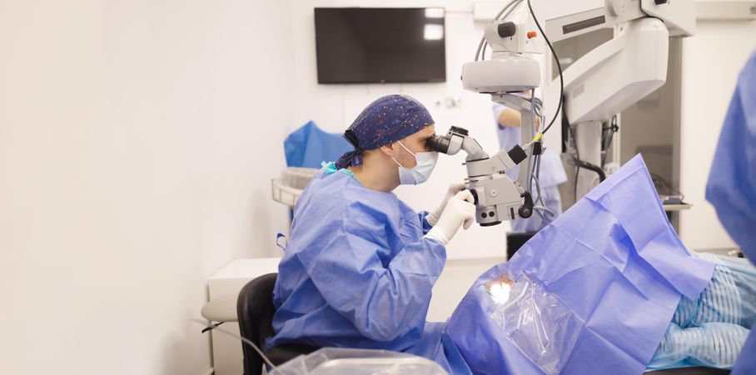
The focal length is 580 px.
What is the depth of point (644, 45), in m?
1.683
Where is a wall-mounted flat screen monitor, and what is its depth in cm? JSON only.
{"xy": [380, 44], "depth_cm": 409.6}
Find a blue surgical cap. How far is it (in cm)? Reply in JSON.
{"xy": [384, 126], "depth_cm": 156.3}
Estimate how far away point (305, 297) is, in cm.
147.2
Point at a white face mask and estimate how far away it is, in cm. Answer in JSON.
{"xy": [418, 168], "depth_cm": 160.0}
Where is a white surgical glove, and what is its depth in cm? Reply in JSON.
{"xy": [454, 217], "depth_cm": 150.8}
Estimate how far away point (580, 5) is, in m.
1.817
